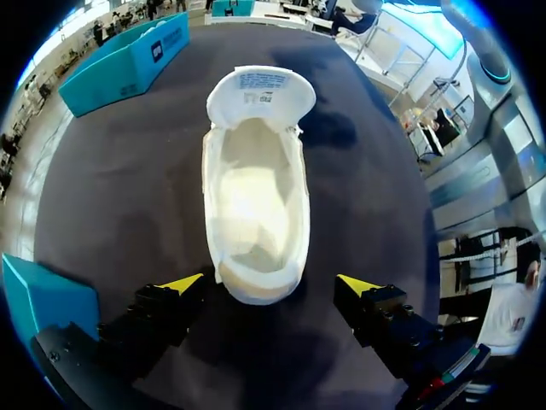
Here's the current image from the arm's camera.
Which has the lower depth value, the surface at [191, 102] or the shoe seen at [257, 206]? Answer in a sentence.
Of the shoe seen at [257, 206] and the surface at [191, 102], the one nearer the lens is the shoe seen at [257, 206].
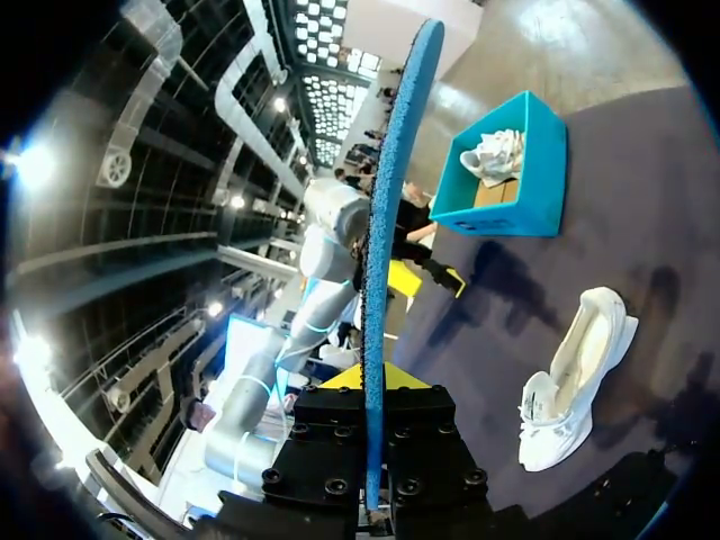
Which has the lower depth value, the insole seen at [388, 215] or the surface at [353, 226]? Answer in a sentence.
Of the surface at [353, 226] and the insole seen at [388, 215], the one nearer the lens is the insole seen at [388, 215].
